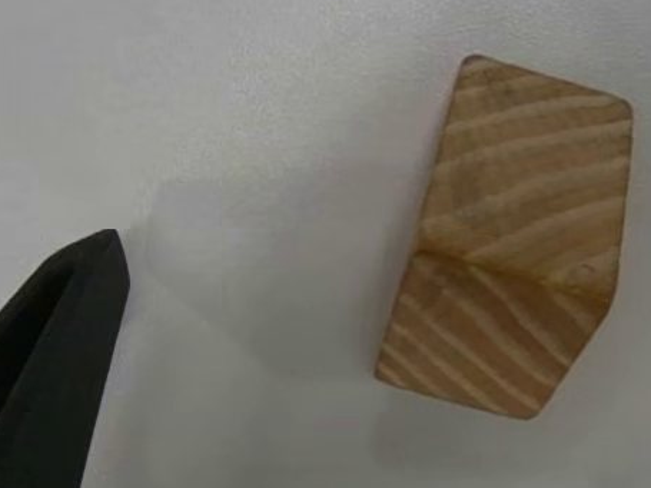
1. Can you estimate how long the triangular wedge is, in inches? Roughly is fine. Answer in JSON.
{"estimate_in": 2}
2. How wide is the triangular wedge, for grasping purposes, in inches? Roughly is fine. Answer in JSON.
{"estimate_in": 1}
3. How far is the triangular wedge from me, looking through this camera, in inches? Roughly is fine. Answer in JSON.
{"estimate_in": 4}
